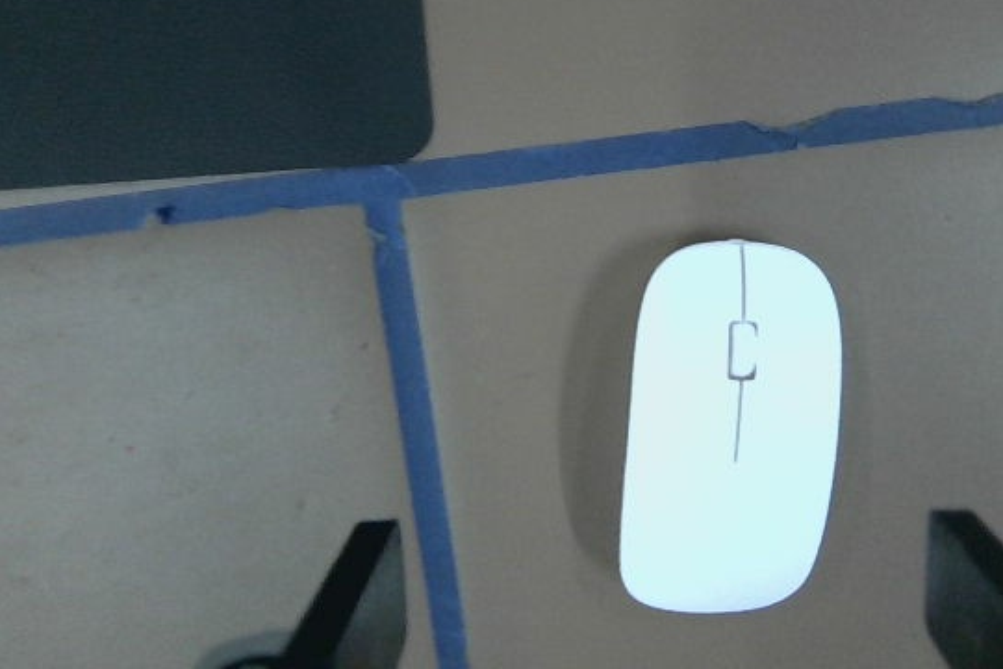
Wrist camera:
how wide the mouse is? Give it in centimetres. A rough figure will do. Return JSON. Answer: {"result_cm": 6}
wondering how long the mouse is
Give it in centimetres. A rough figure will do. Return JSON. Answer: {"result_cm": 11}
